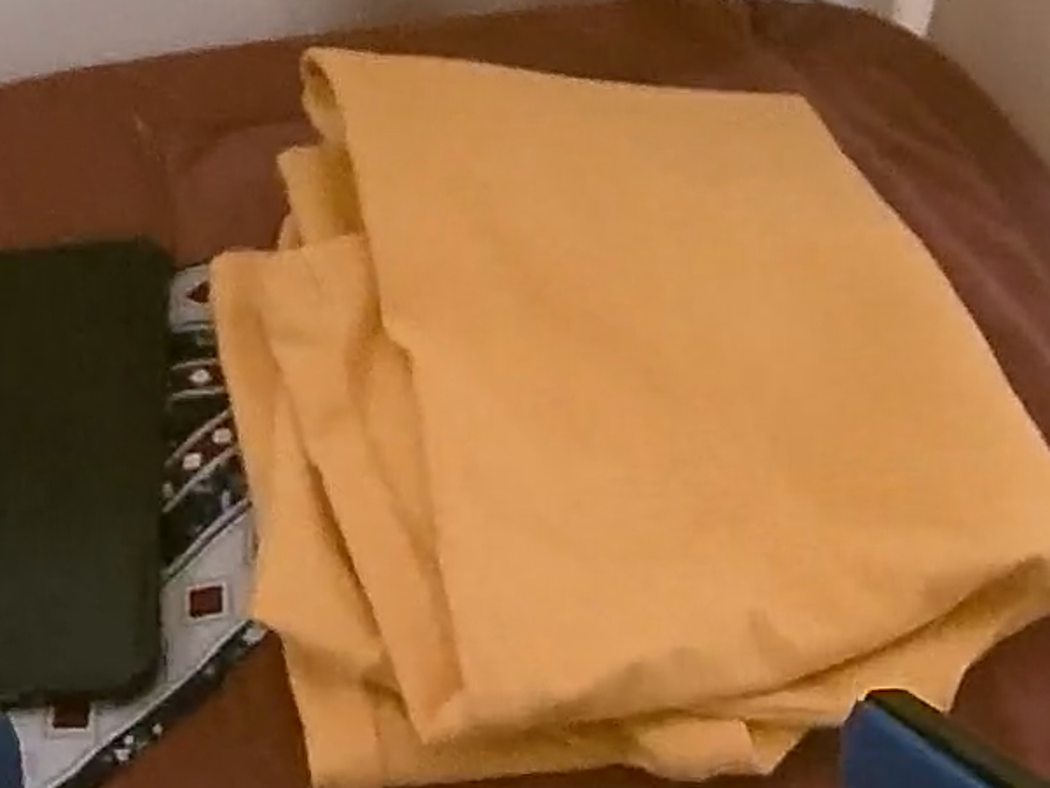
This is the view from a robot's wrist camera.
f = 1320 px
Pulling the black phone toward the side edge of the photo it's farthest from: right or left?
right
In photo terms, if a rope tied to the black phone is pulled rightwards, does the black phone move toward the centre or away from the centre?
toward the centre
